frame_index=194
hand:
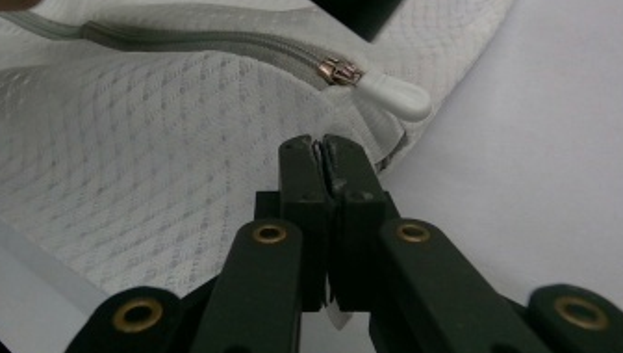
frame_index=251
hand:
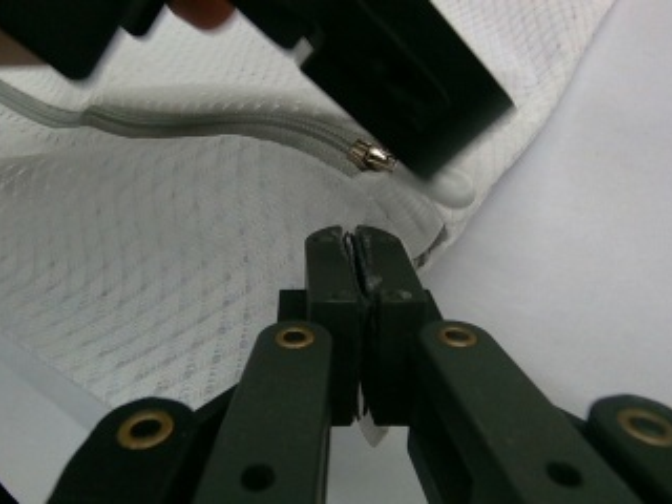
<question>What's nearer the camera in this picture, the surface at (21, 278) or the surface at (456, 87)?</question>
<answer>The surface at (456, 87).</answer>
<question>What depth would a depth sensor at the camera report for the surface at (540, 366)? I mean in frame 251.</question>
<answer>Approximately 12.9 cm.</answer>
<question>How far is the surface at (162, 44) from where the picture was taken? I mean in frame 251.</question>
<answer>Approximately 25.5 cm.</answer>
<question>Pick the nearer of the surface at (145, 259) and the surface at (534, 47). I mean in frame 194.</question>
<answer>The surface at (145, 259).</answer>
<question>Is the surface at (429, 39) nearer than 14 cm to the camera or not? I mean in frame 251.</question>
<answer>Yep.</answer>
